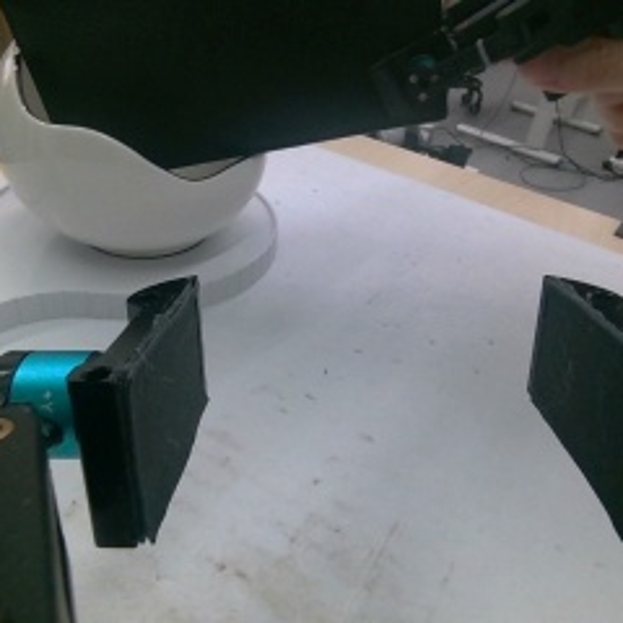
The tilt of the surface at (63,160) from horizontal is 85 degrees.
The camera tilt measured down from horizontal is 36 degrees.
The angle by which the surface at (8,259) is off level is 1 degree.
